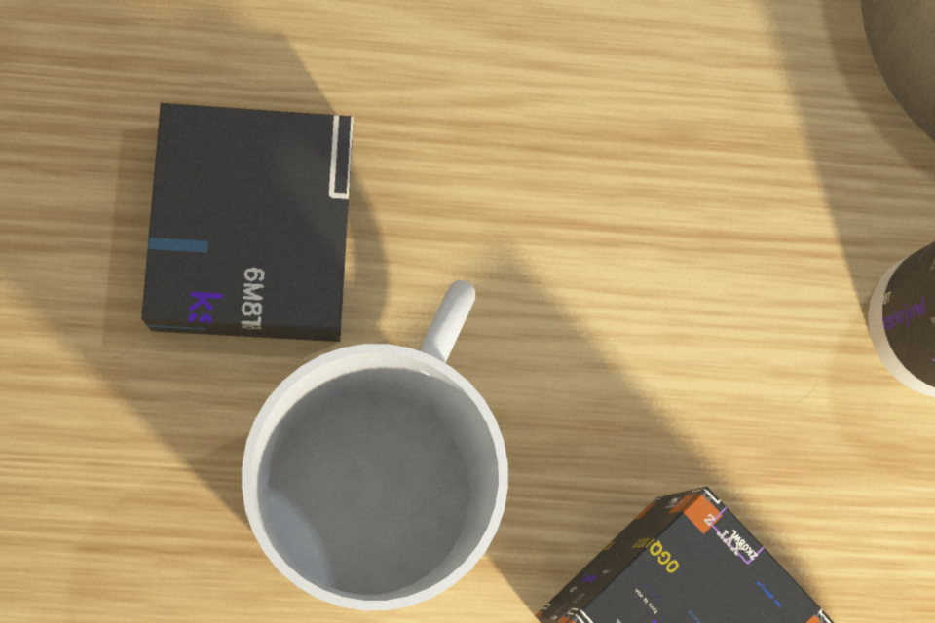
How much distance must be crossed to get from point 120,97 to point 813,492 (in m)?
0.319

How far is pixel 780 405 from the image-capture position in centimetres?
55.2

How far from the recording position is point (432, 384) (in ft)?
1.531

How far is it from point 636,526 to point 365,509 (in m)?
0.103

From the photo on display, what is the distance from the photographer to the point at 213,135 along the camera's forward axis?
52.1cm

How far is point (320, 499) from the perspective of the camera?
52.5 cm

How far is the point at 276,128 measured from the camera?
52.4cm

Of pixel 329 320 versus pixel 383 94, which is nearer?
pixel 329 320

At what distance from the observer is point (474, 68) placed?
0.566m

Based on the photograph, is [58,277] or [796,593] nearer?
[796,593]

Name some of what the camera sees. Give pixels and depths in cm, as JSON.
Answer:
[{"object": "mug", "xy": [378, 470], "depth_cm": 52.9}]

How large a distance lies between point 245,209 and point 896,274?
0.256m

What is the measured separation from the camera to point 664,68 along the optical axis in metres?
0.574

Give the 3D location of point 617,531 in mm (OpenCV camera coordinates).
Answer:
(59, 86, 537)

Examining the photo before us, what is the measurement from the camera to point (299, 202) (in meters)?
0.520

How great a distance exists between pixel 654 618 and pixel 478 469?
0.082 meters

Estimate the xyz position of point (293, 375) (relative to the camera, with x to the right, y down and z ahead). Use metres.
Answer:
(-0.055, 0.020, 0.431)

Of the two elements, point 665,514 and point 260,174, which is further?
point 260,174
